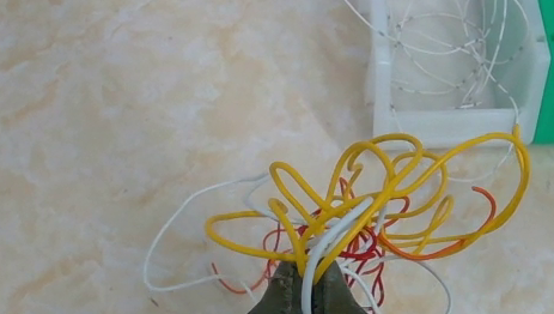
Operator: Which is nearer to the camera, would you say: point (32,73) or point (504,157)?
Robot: Point (504,157).
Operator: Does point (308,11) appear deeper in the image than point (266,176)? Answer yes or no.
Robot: Yes.
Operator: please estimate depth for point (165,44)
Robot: Approx. 46.6 centimetres.
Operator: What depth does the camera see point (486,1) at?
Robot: Approx. 43.2 centimetres.
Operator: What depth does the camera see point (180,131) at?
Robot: Approx. 43.1 centimetres.
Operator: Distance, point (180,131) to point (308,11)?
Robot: Approx. 15.7 centimetres.
